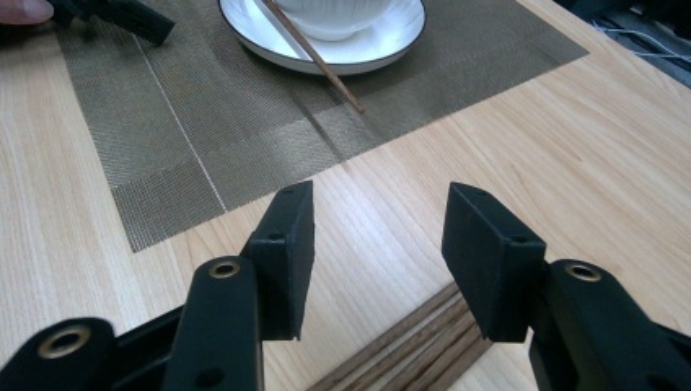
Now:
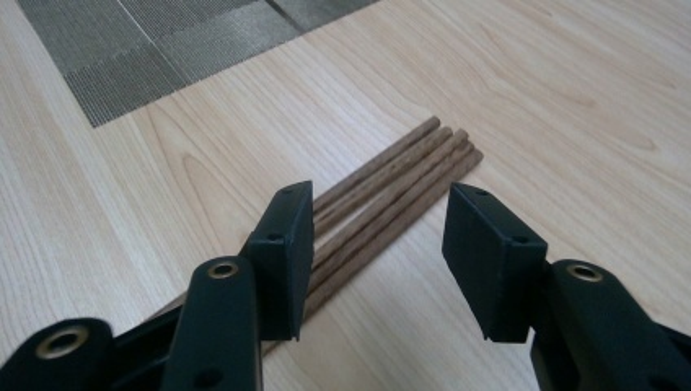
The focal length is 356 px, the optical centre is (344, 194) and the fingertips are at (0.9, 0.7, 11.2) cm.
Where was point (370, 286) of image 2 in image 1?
out of view
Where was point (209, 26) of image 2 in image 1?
[253, 145]
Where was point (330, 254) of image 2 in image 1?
out of view
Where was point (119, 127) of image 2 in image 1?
[158, 255]
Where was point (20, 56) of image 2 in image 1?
[74, 163]
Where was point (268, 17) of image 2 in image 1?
[310, 139]
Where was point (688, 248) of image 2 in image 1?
out of view
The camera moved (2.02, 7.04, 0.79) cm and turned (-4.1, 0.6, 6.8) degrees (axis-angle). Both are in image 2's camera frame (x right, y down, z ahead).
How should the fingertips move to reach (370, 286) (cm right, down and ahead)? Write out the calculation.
Match in image 1: out of view, so can't triangulate
Estimated depth ≈ 16.1 cm
Right of the camera = (x − centre x) × depth ÷ focal length = (370 − 344) × 16.1 ÷ 356 = 1.2 cm
Down from the camera = (y − centre y) × depth ÷ focal length = (286 − 194) × 16.1 ÷ 356 = 4.2 cm
Offset = (right, down, depth) − fingertips = (1.2, 4.2, 16.1) − (0.9, 0.7, 11.2) = (0.3, 3.5, 4.9) cm
Between the fingers? no
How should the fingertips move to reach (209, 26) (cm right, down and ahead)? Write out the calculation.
Match in image 1: (253, 145)
Lens distortion: small
Without the rotation = (253, 145) rotated by (4.1, -0.6, -6.8) degrees = (241, 130)
Shift in y = 130 − 26 = 104 px
Pixels from centre = 130 − 194 = -64 px
Depth = (focal length × move down − pixels from centre × move ahead) ÷ shift = (356 × 7.04 − (-64) × 0.79) ÷ 104 = (2506.24 − (-50.56)) ÷ 104 = 2556.8 ÷ 104 = 24.6 cm
Right of the camera ≈ -9.5 cm
Down from the camera ≈ -11.7 cm
Offset = (right, down, depth) − fingertips = (-9.5, -11.7, 24.6) − (0.9, 0.7, 11.2) = (-10.4, -12.4, 13.4) cm
Between the fingers? no
